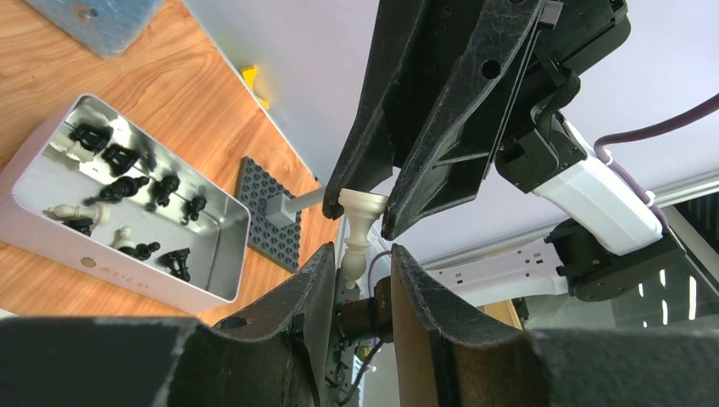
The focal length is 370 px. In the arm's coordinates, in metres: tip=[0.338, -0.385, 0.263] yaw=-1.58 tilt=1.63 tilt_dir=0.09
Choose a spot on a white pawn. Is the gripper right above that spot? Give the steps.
White pawn: pixel (96, 212)
Spot straight below the gripper: (44, 373)
Offset right in the picture ≈ -0.036 m (as if seen from straight overhead; perspective puts the point's pixel right of the landing spot)
Offset up in the picture ≈ 0.111 m
Picture right, in the arm's axes = (cos(yaw), sin(yaw)) = (cos(-1.58), sin(-1.58)) = (-0.009, -1.000)
Picture up, in the arm's axes = (-sin(yaw), cos(yaw)) = (1.000, -0.009)
Move = offset right × picture right + offset up × picture up = -0.036 × (-0.009, -1.000) + 0.111 × (1.000, -0.009) = (0.111, 0.035) m
Target = tip + move = (0.338, -0.385) + (0.111, 0.035) = (0.449, -0.350) m
Length of the move = √(0.111² + 0.035²) = 0.116 m
Lined up (within 0.02 m)? 0.116 ≥ 0.02, so no
